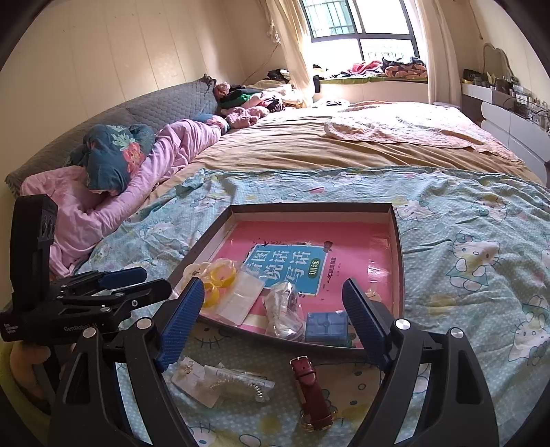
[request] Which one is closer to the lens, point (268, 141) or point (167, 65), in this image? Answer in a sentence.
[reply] It looks like point (268, 141) is nearer.
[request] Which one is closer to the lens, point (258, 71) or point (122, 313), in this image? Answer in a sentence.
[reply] It looks like point (122, 313) is nearer.
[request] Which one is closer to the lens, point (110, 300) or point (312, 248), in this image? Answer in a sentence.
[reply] It looks like point (110, 300) is nearer.
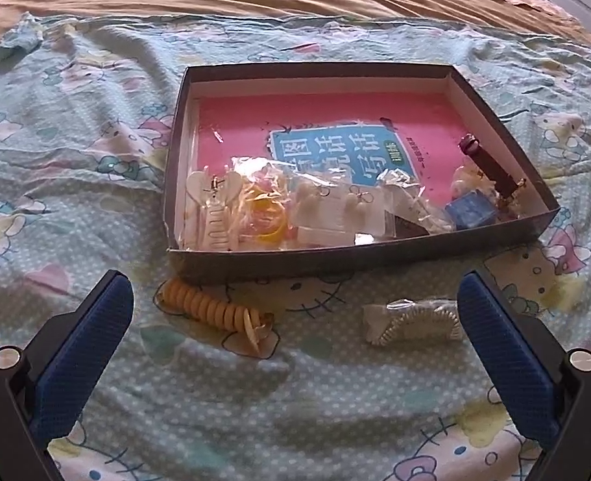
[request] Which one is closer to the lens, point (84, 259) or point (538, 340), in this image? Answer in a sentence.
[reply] It looks like point (538, 340) is nearer.
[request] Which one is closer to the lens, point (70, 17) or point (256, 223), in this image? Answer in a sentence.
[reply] It looks like point (256, 223) is nearer.
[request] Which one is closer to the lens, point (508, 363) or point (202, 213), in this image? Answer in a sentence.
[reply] It looks like point (508, 363) is nearer.
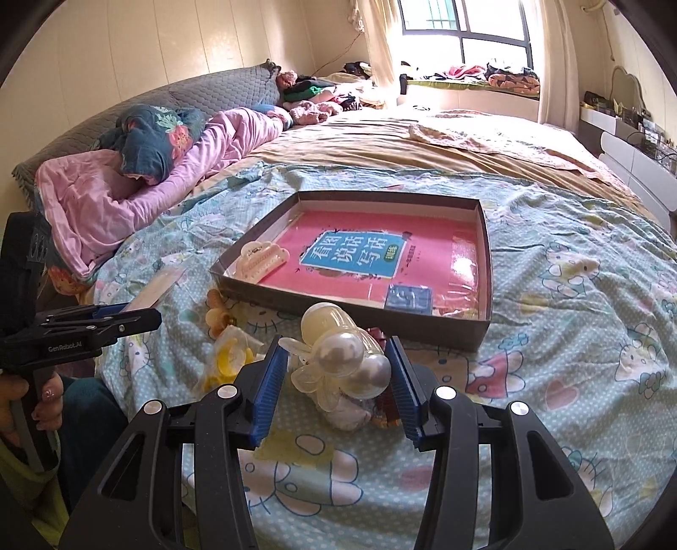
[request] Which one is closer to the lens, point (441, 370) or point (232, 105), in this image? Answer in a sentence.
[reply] It looks like point (441, 370) is nearer.
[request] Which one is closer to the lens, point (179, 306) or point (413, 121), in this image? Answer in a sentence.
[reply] It looks like point (179, 306) is nearer.
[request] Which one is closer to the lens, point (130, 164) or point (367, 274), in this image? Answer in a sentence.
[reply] It looks like point (367, 274) is nearer.
